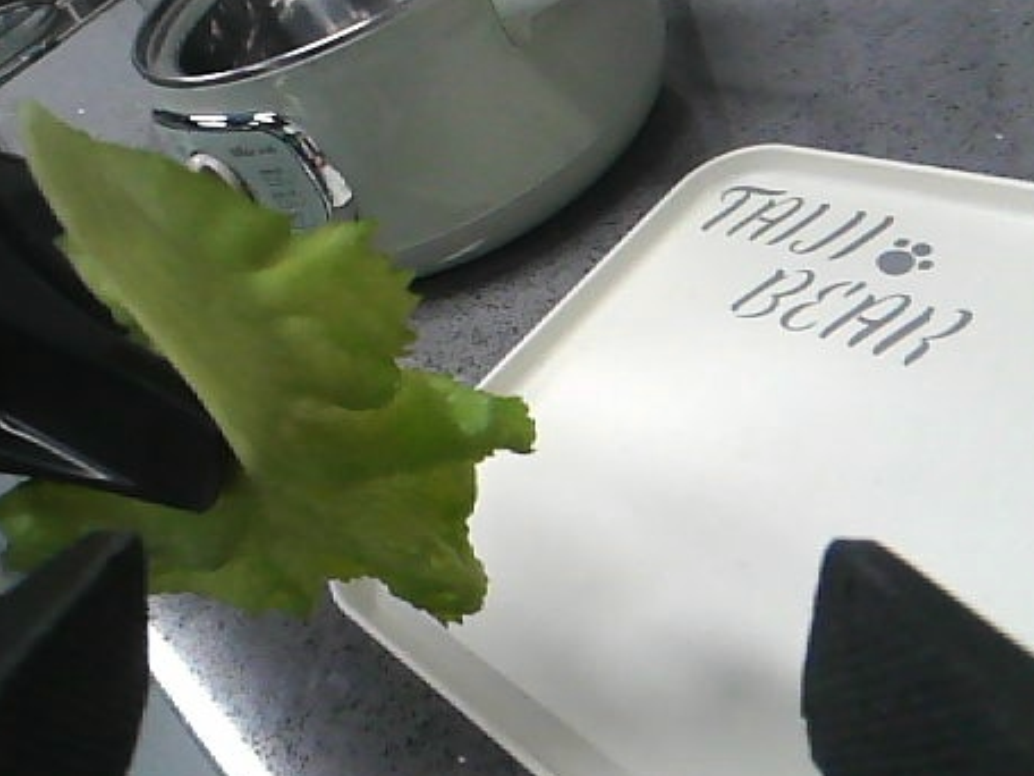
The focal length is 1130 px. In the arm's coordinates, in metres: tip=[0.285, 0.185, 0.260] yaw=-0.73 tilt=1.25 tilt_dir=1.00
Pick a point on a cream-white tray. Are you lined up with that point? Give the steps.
Cream-white tray: pixel (948, 366)
Going straight down, the gripper lands: below the picture
Gap right in the picture ~ 0.076 m
Gap up in the picture ~ 0.202 m
Picture right, in the arm's axes = (cos(yaw), sin(yaw)) = (cos(-0.73), sin(-0.73)) = (0.745, -0.667)
Picture up, in the arm's axes = (-sin(yaw), cos(yaw)) = (0.667, 0.745)
Move = gap right * picture right + gap up * picture up = 0.076 * (0.745, -0.667) + 0.202 * (0.667, 0.745) = (0.191, 0.100) m
New position = tip + move = (0.285, 0.185) + (0.191, 0.100) = (0.476, 0.285) m
Distance to move = sqrt(0.191**2 + 0.100**2) = 0.216 m
Lined up (within 0.02 m)? 0.216 >= 0.02, so no
